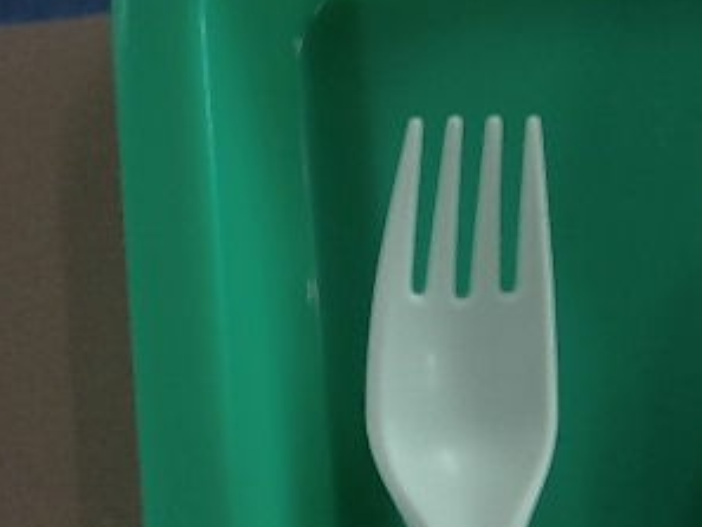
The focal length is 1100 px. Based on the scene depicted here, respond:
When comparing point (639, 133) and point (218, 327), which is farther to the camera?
point (639, 133)

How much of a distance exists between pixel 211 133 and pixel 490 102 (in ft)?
0.17

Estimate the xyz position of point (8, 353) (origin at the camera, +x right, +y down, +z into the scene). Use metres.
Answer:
(-0.061, 0.016, 0.199)

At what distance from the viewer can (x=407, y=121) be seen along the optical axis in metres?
0.19

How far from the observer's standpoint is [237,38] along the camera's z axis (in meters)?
0.17

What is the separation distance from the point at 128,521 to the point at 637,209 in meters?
0.10

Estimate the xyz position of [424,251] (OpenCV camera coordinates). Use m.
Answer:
(0.012, -0.002, 0.177)

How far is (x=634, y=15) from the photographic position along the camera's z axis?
0.610ft

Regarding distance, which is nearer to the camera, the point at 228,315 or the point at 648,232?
the point at 228,315

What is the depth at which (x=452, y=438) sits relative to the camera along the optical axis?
0.511 feet

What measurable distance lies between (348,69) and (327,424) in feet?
0.20

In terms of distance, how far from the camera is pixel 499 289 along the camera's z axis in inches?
6.70

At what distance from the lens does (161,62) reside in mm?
162

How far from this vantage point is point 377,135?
0.19 m

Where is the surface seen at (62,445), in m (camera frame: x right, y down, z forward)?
(-0.051, 0.032, 0.197)

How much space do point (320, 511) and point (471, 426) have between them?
0.130 ft

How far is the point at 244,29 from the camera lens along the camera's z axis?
0.17m

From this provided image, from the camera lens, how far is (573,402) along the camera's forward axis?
0.19 m

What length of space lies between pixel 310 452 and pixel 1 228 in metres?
0.07

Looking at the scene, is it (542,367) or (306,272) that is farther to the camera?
(306,272)

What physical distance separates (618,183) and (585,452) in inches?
1.82
